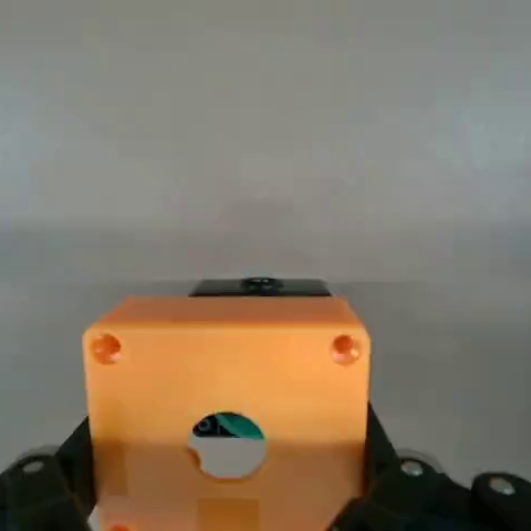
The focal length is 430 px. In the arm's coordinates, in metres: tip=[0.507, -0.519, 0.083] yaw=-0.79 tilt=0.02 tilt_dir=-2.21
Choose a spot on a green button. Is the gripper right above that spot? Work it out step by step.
Green button: pixel (228, 427)
Where the gripper would land: (238, 410)
Offset right in the image ~ -0.003 m
Offset up in the image ~ -0.004 m
Image right, in the arm's axes = (cos(yaw), sin(yaw)) = (cos(-0.79), sin(-0.79)) = (0.704, -0.710)
Image up, in the arm's axes = (-sin(yaw), cos(yaw)) = (0.710, 0.704)
Move = offset right * image right + offset up * image up = -0.003 * (0.704, -0.710) + (-0.004) * (0.710, 0.704) = (-0.005, -0.001) m
Goal = tip + move = (0.507, -0.519) + (-0.005, -0.001) = (0.502, -0.520) m
Distance to move = sqrt((-0.005)**2 + (-0.001)**2) = 0.005 m
Lined up (within 0.02 m)? 0.005 < 0.02, so yes
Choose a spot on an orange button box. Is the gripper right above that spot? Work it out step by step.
Orange button box: pixel (227, 382)
Where the gripper would land: (238, 410)
Offset right in the image ~ 0.000 m
Offset up in the image ~ 0.027 m
Image right, in the arm's axes = (cos(yaw), sin(yaw)) = (cos(-0.79), sin(-0.79)) = (0.704, -0.710)
Image up, in the arm's axes = (-sin(yaw), cos(yaw)) = (0.710, 0.704)
Move = offset right * image right + offset up * image up = 0.000 * (0.704, -0.710) + 0.027 * (0.710, 0.704) = (0.019, 0.019) m
Goal = tip + move = (0.507, -0.519) + (0.019, 0.019) = (0.526, -0.500) m
Distance to move = sqrt(0.019**2 + 0.019**2) = 0.027 m
Lined up (within 0.02 m)? 0.027 >= 0.02, so no
